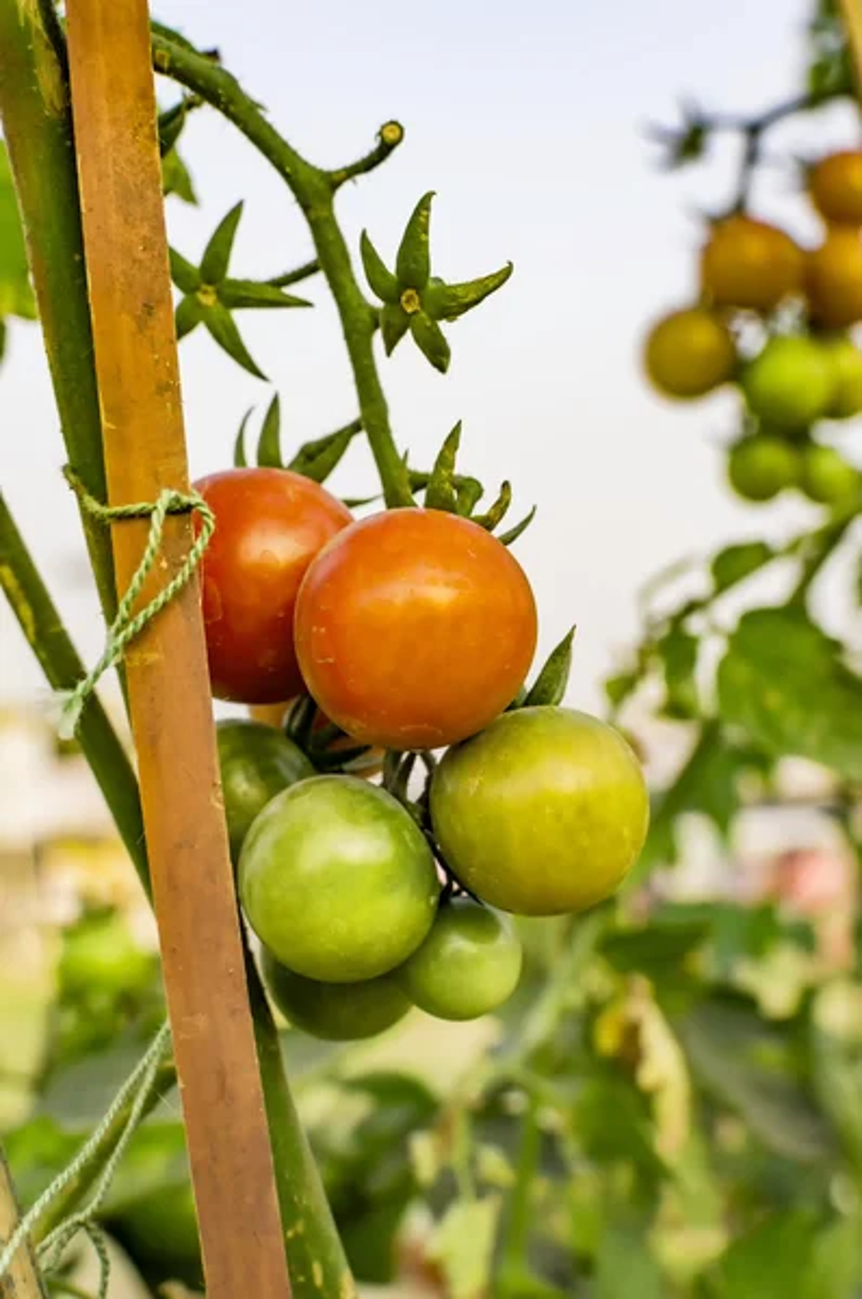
1. Does the green unripe tomato seen at (540, 810) stretch wider than 0.02 m? Answer yes or no.
Yes
2. Set the gripper width for the tomato cluster seen at (397, 698): how wide is it in m? Answer in a sentence.
From the image, the width of the tomato cluster seen at (397, 698) is estimated at 0.053 m.
3. Estimate the ripe red tomato seen at (414, 628)'s real width, not how big it looks in the image. In m, please. Answer in a sentence.
Edge to edge, the ripe red tomato seen at (414, 628) spans 0.033 m.
4. Jaw opening for the green stem seen at (321, 234) in m? Answer in a sentence.
The estimated width of the green stem seen at (321, 234) is 0.004 m.
5. Teleop here, how wide is the green twine seen at (137, 581) so I can set the jaws in m? Answer in a sentence.
In reality, the green twine seen at (137, 581) is 0.021 m wide.
